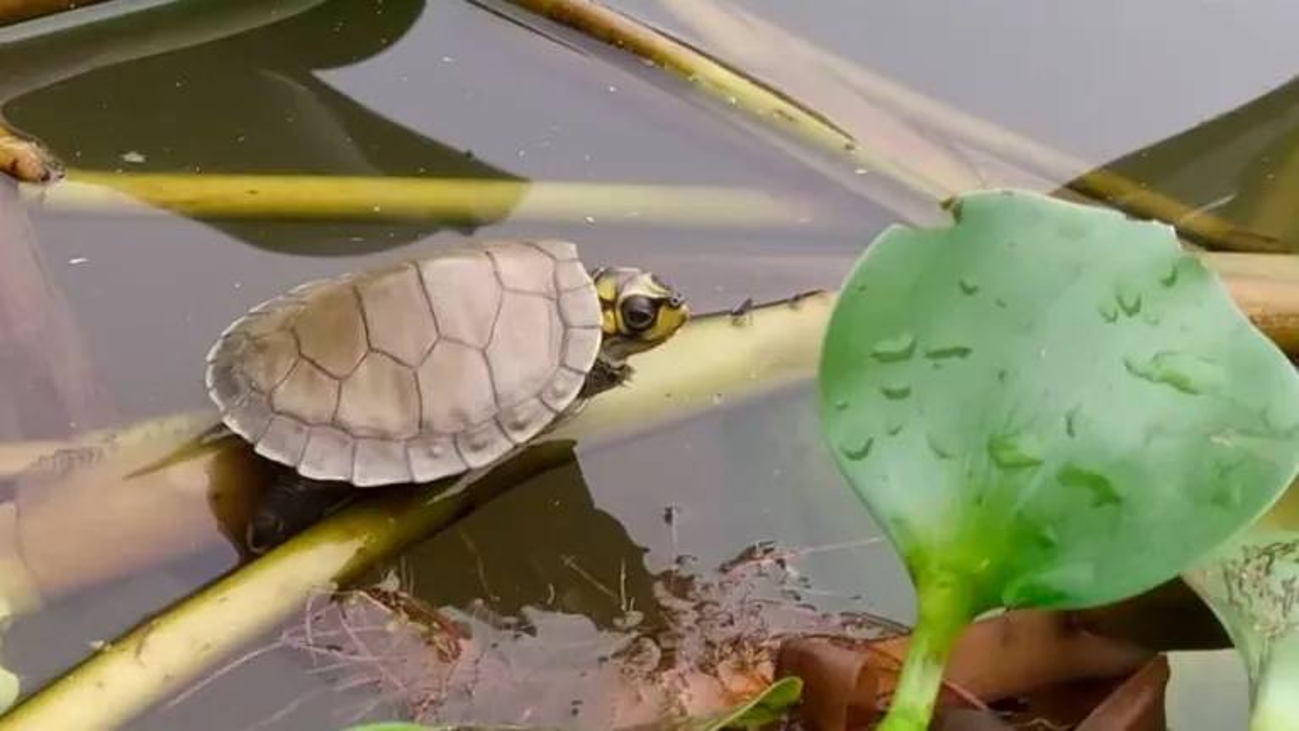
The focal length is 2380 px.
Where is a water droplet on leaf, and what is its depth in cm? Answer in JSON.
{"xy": [1177, 372], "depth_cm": 28.7}
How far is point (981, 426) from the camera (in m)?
0.293
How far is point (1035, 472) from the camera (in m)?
0.290
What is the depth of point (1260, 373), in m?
0.285
